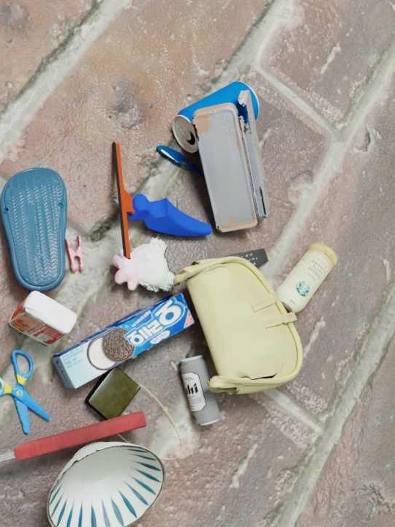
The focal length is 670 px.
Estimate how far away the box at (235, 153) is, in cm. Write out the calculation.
Opposite edges: (221, 104), (244, 229)
Physical size ~ 21.5 cm
Size in pixels = sqrt((244 - 221)**2 + (229 - 104)**2) = 127 px
Distance from the camera = focal length * physical size / size in pixels = 670 * 21.5 / 127 = 113.4 cm
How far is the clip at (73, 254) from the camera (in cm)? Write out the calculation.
Opposite edges: (76, 236), (81, 272)
Physical size ~ 5.9 cm
Size in pixels = sqrt((81 - 76)**2 + (272 - 236)**2) = 36 px
Distance from the camera = focal length * physical size / size in pixels = 670 * 5.9 / 36 = 109.8 cm
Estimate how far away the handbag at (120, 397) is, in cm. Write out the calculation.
Opposite edges: (95, 383), (183, 447)
Physical size ~ 17.0 cm
Size in pixels = sqrt((183 - 95)**2 + (447 - 383)**2) = 109 px
Distance from the camera = focal length * physical size / size in pixels = 670 * 17.0 / 109 = 104.5 cm
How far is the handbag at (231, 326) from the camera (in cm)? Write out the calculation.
Opposite edges: (222, 256), (265, 390)
Physical size ~ 22.4 cm
Size in pixels = sqrt((265 - 222)**2 + (390 - 256)**2) = 141 px
Distance from the camera = focal length * physical size / size in pixels = 670 * 22.4 / 141 = 106.4 cm
